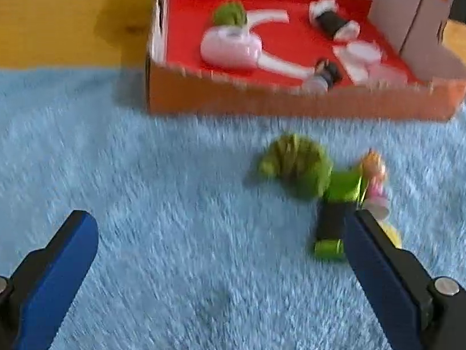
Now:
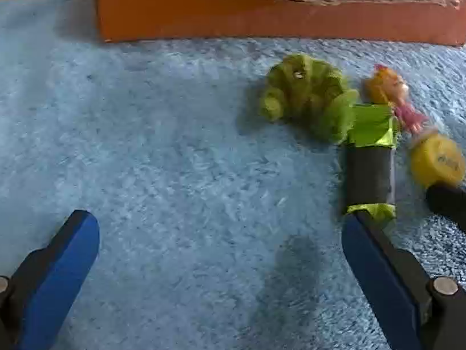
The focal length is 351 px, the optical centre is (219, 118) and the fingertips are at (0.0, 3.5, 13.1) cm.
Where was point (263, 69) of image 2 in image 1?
[267, 141]
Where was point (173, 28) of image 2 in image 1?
[203, 106]
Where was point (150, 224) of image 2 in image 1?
[174, 242]
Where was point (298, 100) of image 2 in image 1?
[287, 165]
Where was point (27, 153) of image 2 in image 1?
[90, 186]
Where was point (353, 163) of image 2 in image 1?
[325, 214]
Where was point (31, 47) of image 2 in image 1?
[94, 109]
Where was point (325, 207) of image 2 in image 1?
[302, 242]
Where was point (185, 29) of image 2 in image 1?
[212, 108]
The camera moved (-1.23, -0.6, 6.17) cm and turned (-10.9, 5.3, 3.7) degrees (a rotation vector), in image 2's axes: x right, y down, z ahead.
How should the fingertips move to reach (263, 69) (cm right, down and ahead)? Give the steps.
In image 1: (267, 141)
Lens distortion: small
Corrected for the turn = (267, 141) rotated by (10.9, -5.3, -3.7) degrees = (234, 72)
Parallax in x = 234 − 263 = -29 px
Pixels from centre = 234 − 219 = 15 px
Depth = (focal length × move right − pixels from centre × move ahead) / parallax = (351 × (-1.23) − 15 × 6.17) / (-29) = (-431.73 − 92.55) / (-29) = -524.28 / (-29) = 18.1 cm
Right of the camera = (x − centre x) × depth / focal length = (263 − 219) × 18.1 / 351 = 2.3 cm
Down from the camera = (y − centre y) × depth / focal length = (69 − 118) × 18.1 / 351 = -2.5 cm
Offset = (right, down, depth) − fingertips = (2.3, -2.5, 18.1) − (0.0, 3.5, 13.1) = (2.3, -6.0, 5.0) cm
If I closed now, would that point be between the fingertips? no
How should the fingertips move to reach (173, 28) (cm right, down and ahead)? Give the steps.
In image 1: (203, 106)
Lens distortion: too large to triangulate
Depth by eye ≈ 17.8 cm
Right of the camera ≈ -2.4 cm
Down from the camera ≈ -4.7 cm
Offset = (right, down, depth) − fingertips = (-2.4, -4.7, 17.8) − (0.0, 3.5, 13.1) = (-2.4, -8.2, 4.7) cm
If I closed now, would that point be between the fingertips? no
